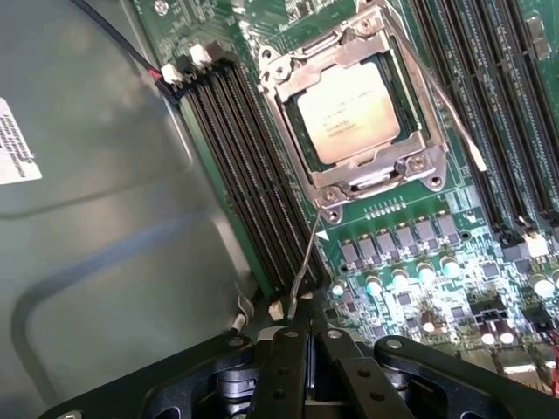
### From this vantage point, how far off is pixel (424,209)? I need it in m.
approximately 0.178 m

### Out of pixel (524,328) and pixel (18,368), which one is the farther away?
pixel (524,328)

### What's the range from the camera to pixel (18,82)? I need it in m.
approximately 0.125 m

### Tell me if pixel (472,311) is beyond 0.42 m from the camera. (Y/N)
N

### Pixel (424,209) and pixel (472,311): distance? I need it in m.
approximately 0.059 m

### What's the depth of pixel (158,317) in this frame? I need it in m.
approximately 0.151 m

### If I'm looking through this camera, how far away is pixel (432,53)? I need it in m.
approximately 0.156 m

